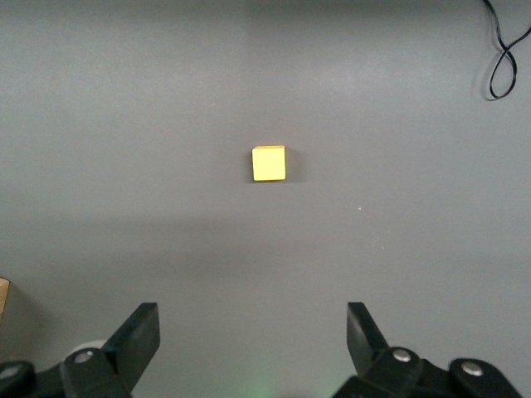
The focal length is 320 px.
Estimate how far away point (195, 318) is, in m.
0.64
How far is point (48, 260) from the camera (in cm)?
62.4
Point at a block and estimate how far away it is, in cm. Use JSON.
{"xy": [269, 163], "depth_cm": 51.0}
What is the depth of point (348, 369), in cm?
64.5
